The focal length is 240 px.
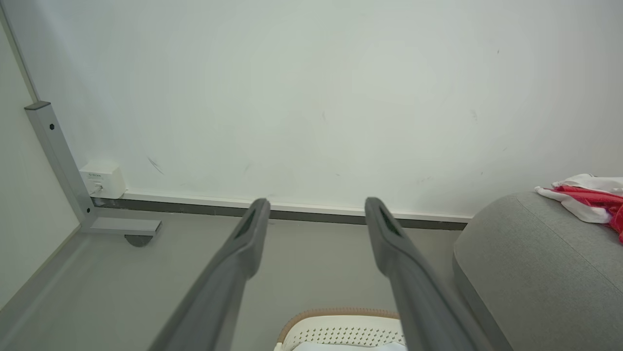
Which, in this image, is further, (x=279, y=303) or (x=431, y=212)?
(x=431, y=212)

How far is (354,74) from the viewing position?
1.937 ft

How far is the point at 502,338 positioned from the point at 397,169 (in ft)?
1.59

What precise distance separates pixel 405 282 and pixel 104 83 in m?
0.78

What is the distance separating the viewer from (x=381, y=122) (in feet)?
2.18

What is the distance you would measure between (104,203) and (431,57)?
1.04 meters

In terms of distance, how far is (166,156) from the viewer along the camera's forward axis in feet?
2.24

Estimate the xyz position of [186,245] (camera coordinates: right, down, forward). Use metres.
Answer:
(-0.369, 0.176, 0.691)

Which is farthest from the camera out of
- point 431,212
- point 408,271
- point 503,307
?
point 431,212

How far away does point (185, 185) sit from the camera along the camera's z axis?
74.4 centimetres

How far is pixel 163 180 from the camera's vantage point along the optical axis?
28.62 inches

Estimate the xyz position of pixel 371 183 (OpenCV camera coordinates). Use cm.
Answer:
(19.6, -0.7, 78.2)

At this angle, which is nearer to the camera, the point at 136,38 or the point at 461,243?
the point at 136,38

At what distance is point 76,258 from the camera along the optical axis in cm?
59.9

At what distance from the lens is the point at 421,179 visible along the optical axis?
2.574 feet

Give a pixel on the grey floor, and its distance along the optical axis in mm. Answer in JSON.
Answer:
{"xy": [97, 292], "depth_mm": 539}

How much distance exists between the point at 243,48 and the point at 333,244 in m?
0.61

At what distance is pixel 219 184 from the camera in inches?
29.43
